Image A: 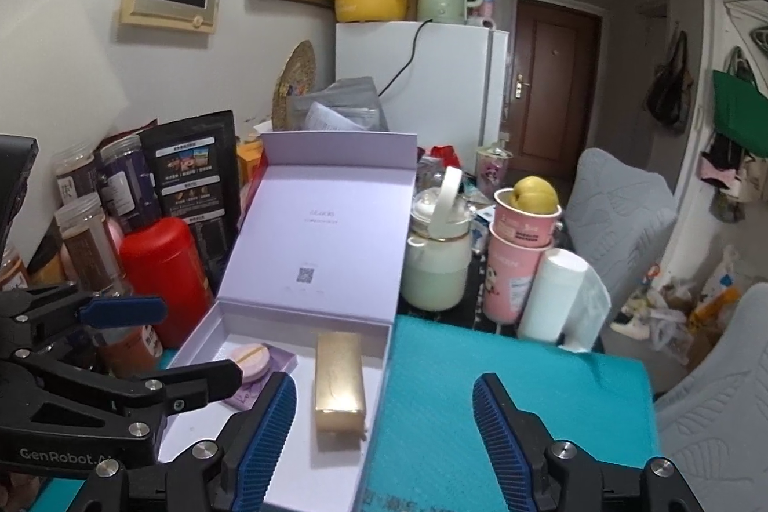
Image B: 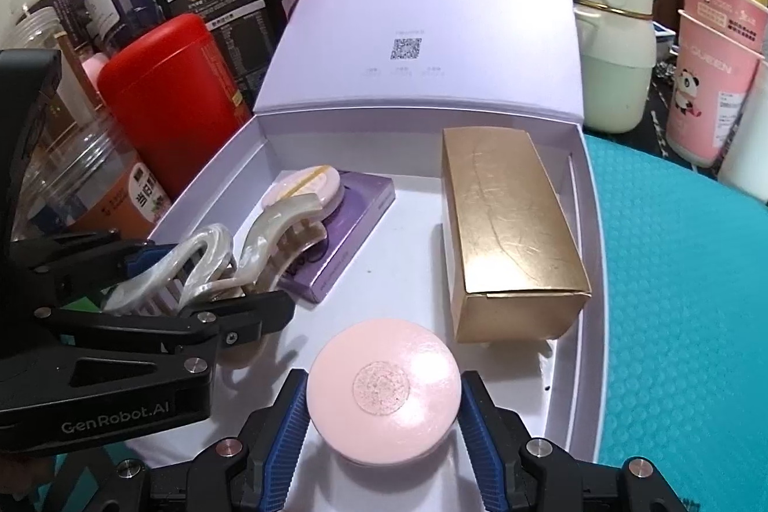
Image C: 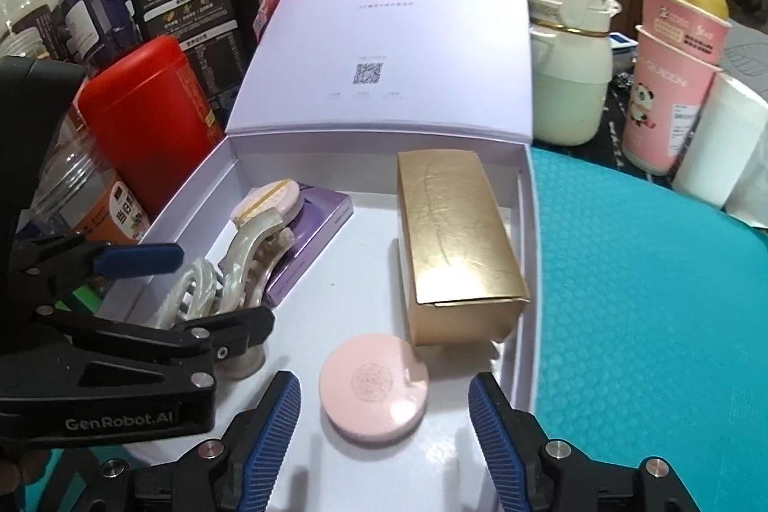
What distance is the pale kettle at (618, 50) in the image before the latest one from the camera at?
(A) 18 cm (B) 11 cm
(A) 18 cm
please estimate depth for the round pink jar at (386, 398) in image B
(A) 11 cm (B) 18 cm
(A) 11 cm
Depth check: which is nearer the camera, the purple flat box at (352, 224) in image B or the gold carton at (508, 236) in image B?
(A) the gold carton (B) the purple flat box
(A) the gold carton
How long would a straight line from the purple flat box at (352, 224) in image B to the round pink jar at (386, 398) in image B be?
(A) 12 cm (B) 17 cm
(A) 12 cm
